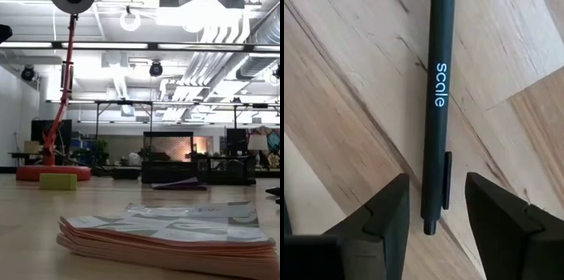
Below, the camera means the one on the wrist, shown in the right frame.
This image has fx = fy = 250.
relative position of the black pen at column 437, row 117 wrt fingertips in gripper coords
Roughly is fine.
left by 0 cm, up by 3 cm and forward by 1 cm
